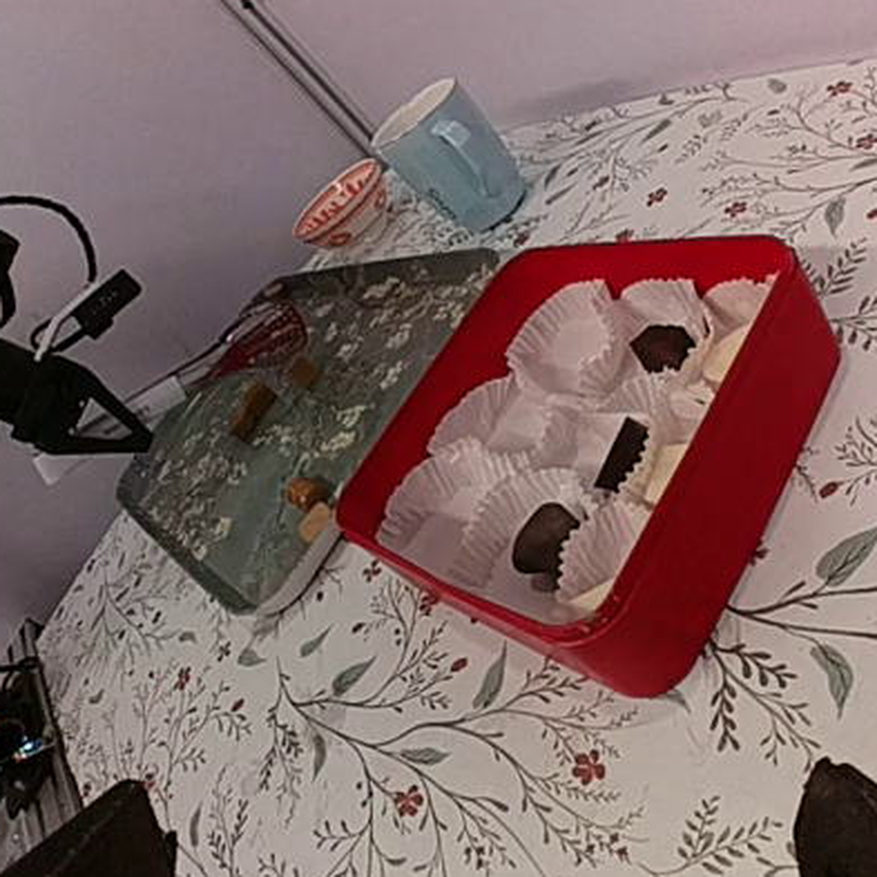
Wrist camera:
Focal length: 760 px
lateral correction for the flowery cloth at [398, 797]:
Left 3.4 centimeters.
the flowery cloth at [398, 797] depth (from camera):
30.6 centimeters.
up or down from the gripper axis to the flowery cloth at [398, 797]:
Down.
